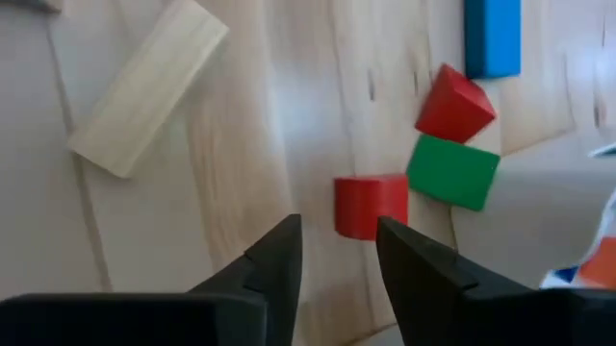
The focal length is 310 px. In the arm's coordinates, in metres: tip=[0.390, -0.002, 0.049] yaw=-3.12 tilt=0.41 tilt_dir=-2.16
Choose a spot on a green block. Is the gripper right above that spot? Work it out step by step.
Green block: at (452, 171)
Going straight down, the gripper lands at: (308, 208)
Offset right in the picture ~ 0.071 m
Offset up in the picture ~ 0.018 m
Picture right, in the arm's axes = (cos(yaw), sin(yaw)) = (cos(-3.12), sin(-3.12)) = (-1.000, -0.022)
Picture up, in the arm's axes = (-sin(yaw), cos(yaw)) = (0.022, -1.000)
Move = offset right * picture right + offset up * picture up = 0.071 * (-1.000, -0.022) + 0.018 * (0.022, -1.000) = (-0.071, -0.020) m
Goal = tip + move = (0.390, -0.002) + (-0.071, -0.020) = (0.319, -0.022) m
Length of the move = sqrt((-0.071)**2 + (-0.020)**2) = 0.074 m
Lined up (within 0.02 m)? 0.074 >= 0.02, so no
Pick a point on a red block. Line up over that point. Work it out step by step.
Red block: at (371, 204)
Going straight down, the gripper lands at: (308, 208)
Offset right in the picture ~ 0.026 m
Offset up in the picture ~ 0.003 m
Picture right, in the arm's axes = (cos(yaw), sin(yaw)) = (cos(-3.12), sin(-3.12)) = (-1.000, -0.022)
Picture up, in the arm's axes = (-sin(yaw), cos(yaw)) = (0.022, -1.000)
Move = offset right * picture right + offset up * picture up = 0.026 * (-1.000, -0.022) + 0.003 * (0.022, -1.000) = (-0.026, -0.004) m
Goal = tip + move = (0.390, -0.002) + (-0.026, -0.004) = (0.364, -0.006) m
Length of the move = sqrt((-0.026)**2 + (-0.004)**2) = 0.026 m
Already lined up (within 0.02 m)? 0.026 >= 0.02, so no
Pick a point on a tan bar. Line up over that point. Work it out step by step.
Tan bar: at (149, 88)
Going straight down, the gripper lands at: (308, 208)
Offset right in the picture ~ -0.069 m
Offset up in the picture ~ 0.052 m
Picture right, in the arm's axes = (cos(yaw), sin(yaw)) = (cos(-3.12), sin(-3.12)) = (-1.000, -0.022)
Picture up, in the arm's axes = (-sin(yaw), cos(yaw)) = (0.022, -1.000)
Move = offset right * picture right + offset up * picture up = -0.069 * (-1.000, -0.022) + 0.052 * (0.022, -1.000) = (0.070, -0.050) m
Goal = tip + move = (0.390, -0.002) + (0.070, -0.050) = (0.460, -0.052) m
Length of the move = sqrt(0.070**2 + (-0.050)**2) = 0.086 m
Already lined up (within 0.02 m)? 0.086 >= 0.02, so no
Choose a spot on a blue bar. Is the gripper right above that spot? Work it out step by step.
Blue bar: at (491, 37)
Going straight down, the gripper lands at: (308, 208)
Offset right in the picture ~ 0.093 m
Offset up in the picture ~ 0.088 m
Picture right, in the arm's axes = (cos(yaw), sin(yaw)) = (cos(-3.12), sin(-3.12)) = (-1.000, -0.022)
Picture up, in the arm's axes = (-sin(yaw), cos(yaw)) = (0.022, -1.000)
Move = offset right * picture right + offset up * picture up = 0.093 * (-1.000, -0.022) + 0.088 * (0.022, -1.000) = (-0.091, -0.090) m
Goal = tip + move = (0.390, -0.002) + (-0.091, -0.090) = (0.299, -0.092) m
Length of the move = sqrt((-0.091)**2 + (-0.090)**2) = 0.128 m
Lined up (within 0.02 m)? 0.128 >= 0.02, so no
